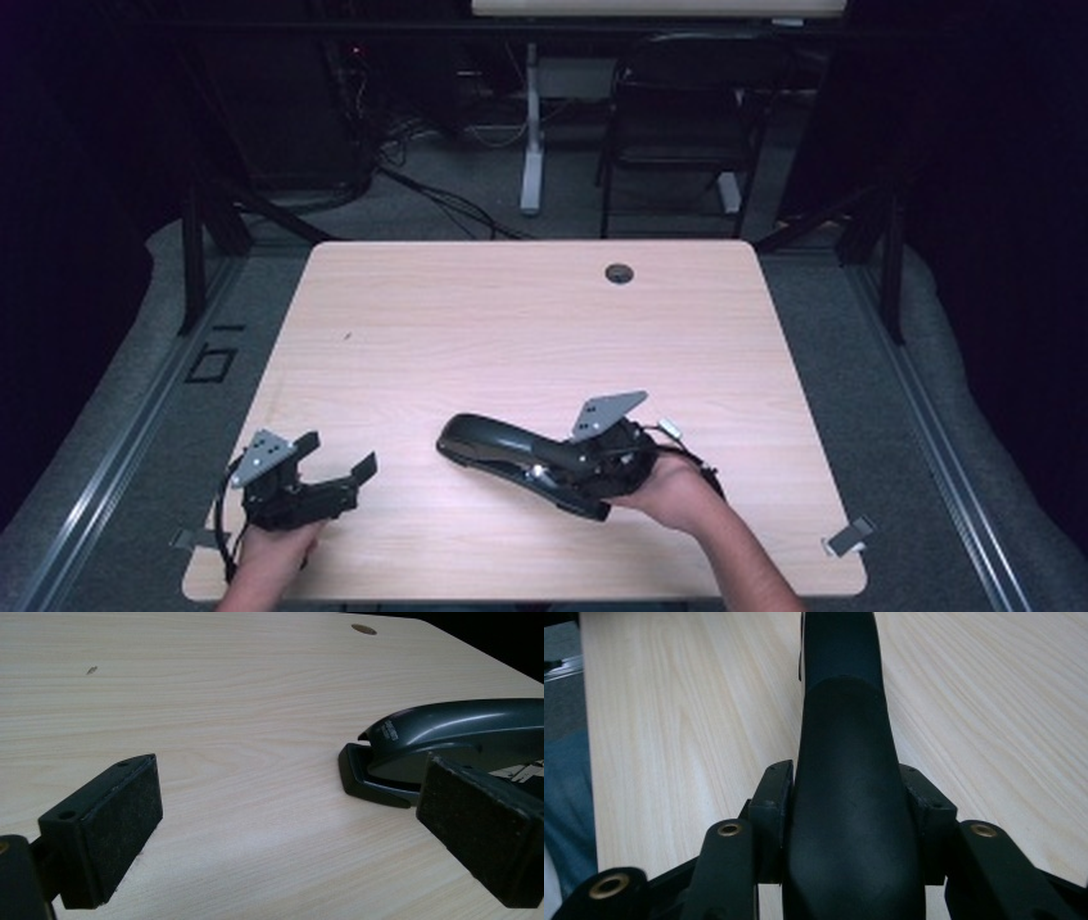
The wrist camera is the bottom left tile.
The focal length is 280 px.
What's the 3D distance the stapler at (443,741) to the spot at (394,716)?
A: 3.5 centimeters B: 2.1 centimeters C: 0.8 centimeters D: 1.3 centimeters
A
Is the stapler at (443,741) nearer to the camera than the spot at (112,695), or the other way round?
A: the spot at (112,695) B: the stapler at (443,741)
B
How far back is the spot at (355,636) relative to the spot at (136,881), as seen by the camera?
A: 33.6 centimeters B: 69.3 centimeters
A
